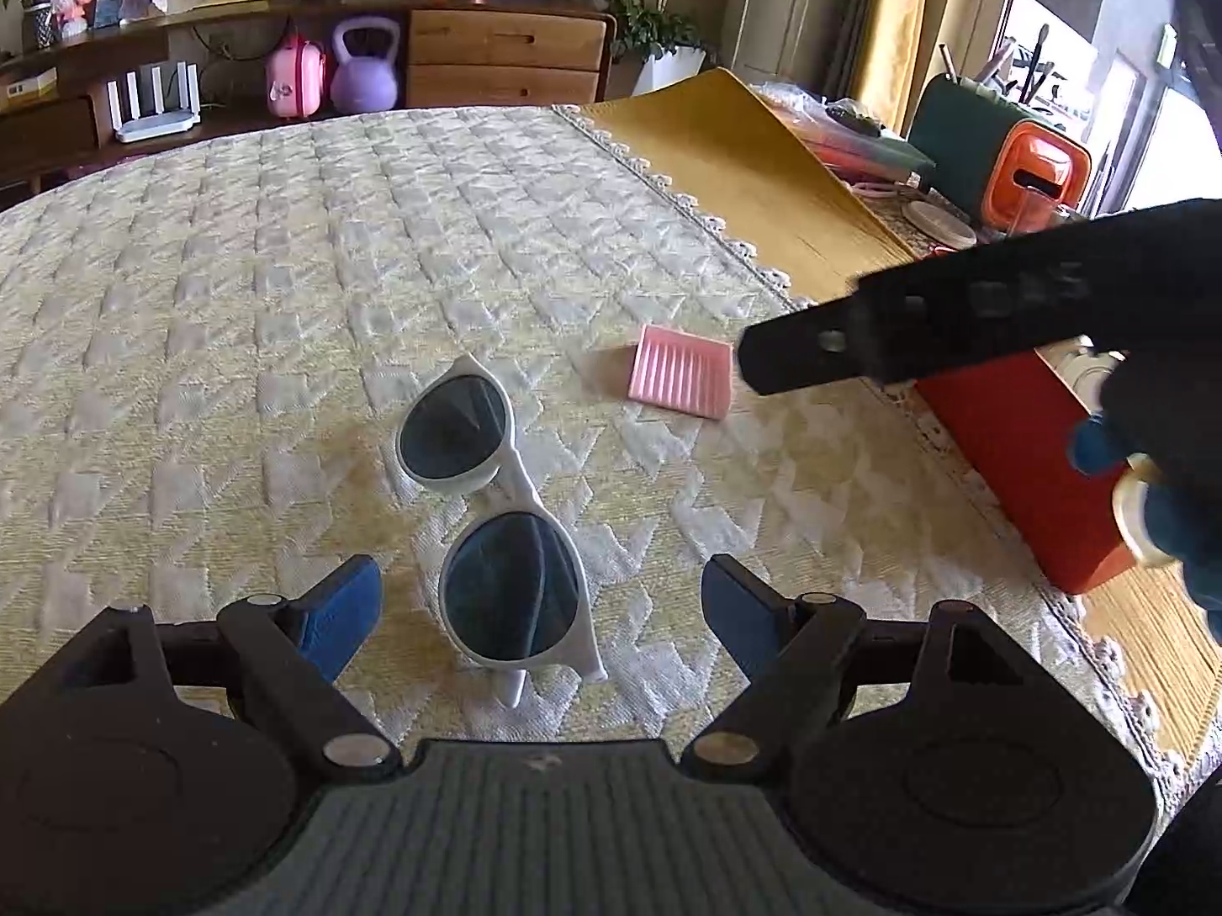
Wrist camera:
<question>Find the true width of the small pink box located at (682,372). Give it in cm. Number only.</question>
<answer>4.3</answer>
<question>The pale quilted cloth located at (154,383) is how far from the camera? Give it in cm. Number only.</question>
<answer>22.8</answer>
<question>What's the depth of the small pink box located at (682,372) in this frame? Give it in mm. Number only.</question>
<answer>266</answer>
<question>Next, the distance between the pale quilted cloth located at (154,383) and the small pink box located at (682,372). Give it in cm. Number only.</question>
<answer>22.6</answer>
